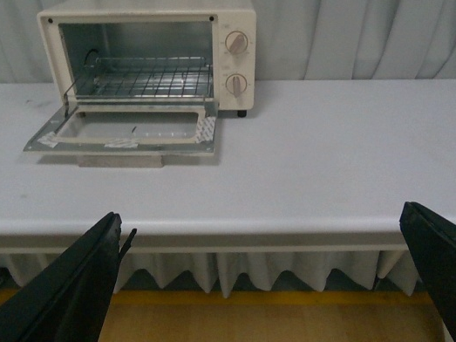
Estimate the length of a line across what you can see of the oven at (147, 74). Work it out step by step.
Actual size ≈ 35.7 cm
Edge pixels: (52, 74), (254, 74)
Size in the image = 254 − 52 = 202 px
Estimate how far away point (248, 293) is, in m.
1.138
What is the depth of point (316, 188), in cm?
50.6
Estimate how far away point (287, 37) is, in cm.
76.5
